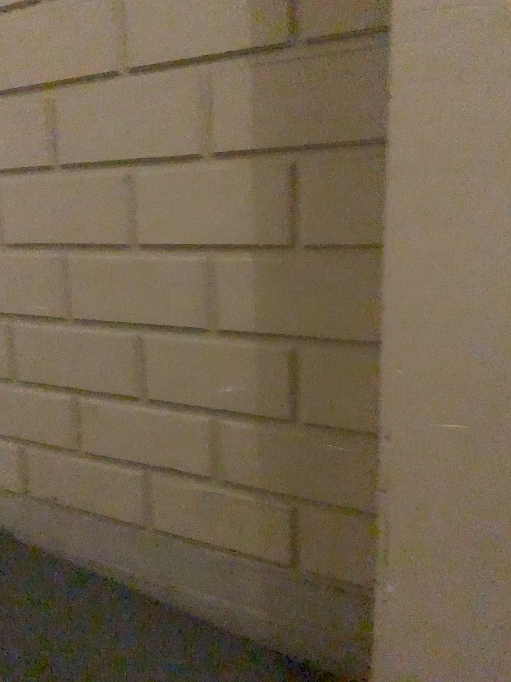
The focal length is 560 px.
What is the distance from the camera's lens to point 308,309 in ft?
5.72

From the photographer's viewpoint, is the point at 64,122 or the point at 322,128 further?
the point at 64,122

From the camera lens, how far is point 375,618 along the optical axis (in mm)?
1487

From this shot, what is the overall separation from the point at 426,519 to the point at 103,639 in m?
1.29

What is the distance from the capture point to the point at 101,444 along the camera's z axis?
2.26m

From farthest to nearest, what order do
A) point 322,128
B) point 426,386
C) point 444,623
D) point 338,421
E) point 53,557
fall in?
point 53,557, point 338,421, point 322,128, point 444,623, point 426,386

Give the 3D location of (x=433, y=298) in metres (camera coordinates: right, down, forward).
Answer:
(0.40, -0.08, 1.24)

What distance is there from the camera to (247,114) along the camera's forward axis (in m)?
1.72

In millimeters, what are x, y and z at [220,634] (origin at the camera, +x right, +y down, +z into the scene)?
(-121, 1087, 2045)

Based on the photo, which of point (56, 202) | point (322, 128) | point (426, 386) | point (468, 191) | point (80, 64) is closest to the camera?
point (468, 191)

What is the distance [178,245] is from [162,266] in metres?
0.10

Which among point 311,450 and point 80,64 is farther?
point 80,64

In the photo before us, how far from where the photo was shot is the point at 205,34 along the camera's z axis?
1729mm

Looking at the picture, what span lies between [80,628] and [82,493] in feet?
1.75

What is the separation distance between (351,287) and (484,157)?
598mm

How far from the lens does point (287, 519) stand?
192 centimetres

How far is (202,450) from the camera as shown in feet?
6.67

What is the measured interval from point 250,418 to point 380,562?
0.66m

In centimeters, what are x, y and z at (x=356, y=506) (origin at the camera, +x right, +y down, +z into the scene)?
(32, 55, 178)

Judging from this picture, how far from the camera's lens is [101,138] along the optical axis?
6.52 ft

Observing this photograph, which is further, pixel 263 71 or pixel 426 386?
pixel 263 71

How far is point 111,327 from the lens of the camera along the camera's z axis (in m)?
2.13

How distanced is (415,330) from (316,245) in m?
0.52
